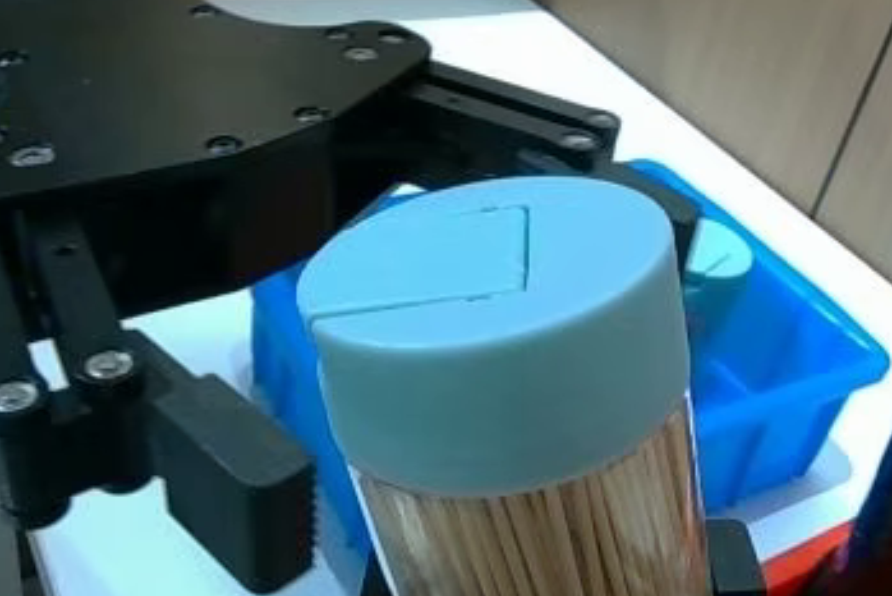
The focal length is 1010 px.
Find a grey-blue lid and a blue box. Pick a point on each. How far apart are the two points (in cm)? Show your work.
Grey-blue lid: pixel (494, 321), depth ≈ 10.7 cm
Blue box: pixel (778, 364), depth ≈ 48.0 cm
Offset across the image ≈ 12.8 cm
Depth offset = 48.0 − 10.7 = 37.3 cm
Straight-line distance = √(offset across the image² + depth offset²) = √(12.8² + 37.3²) = 39.4 cm
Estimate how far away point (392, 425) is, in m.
0.112
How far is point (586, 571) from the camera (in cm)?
12.1
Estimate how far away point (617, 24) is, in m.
0.804
